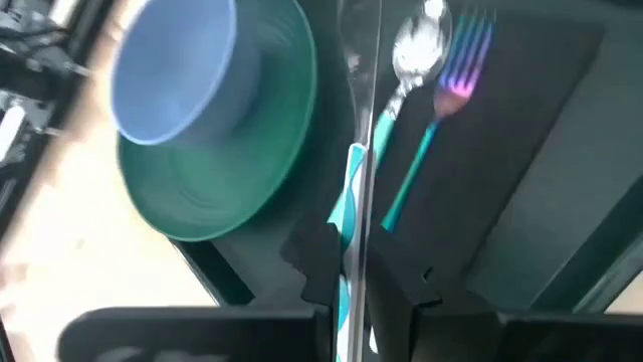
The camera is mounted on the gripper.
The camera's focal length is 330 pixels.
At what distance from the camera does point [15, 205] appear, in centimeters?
That's 53.5 centimetres.
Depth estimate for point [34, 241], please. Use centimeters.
Around 50.6 centimetres.
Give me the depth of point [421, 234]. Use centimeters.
Approximately 22.2 centimetres.
